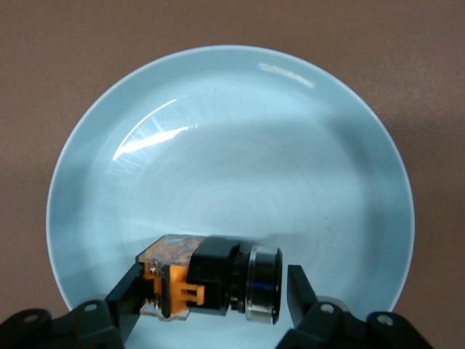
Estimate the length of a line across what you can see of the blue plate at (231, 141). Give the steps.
Actual size ~ 17.6 cm
Edges: (54, 173), (409, 185)
Apparent size = sqrt((409 - 54)**2 + (185 - 173)**2) = 355 px
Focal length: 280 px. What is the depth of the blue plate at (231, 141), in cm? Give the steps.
Depth = focal length * actual size / apparent size = 280 * 17.6 / 355 = 13.9 cm
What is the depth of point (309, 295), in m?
0.122
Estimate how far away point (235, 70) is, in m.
0.138
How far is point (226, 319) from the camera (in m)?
0.163
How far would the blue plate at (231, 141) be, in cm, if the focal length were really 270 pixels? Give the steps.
Depth = focal length * actual size / apparent size = 270 * 17.6 / 355 = 13.4 cm
